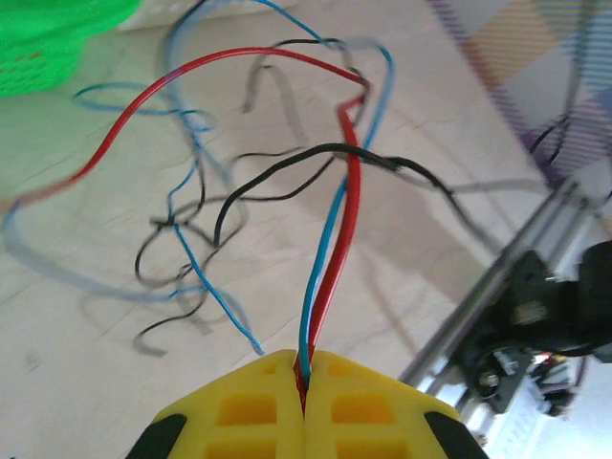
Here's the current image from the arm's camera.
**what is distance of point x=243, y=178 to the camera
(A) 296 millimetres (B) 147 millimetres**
A

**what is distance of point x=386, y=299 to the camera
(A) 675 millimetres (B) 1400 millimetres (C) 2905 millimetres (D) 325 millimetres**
D

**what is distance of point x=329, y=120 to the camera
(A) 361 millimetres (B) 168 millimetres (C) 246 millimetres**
A

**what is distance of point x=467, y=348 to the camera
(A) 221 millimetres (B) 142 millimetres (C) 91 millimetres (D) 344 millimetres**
D

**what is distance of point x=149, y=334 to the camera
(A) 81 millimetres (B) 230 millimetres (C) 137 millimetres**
B

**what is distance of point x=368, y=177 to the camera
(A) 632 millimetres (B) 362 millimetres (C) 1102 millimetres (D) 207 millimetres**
B

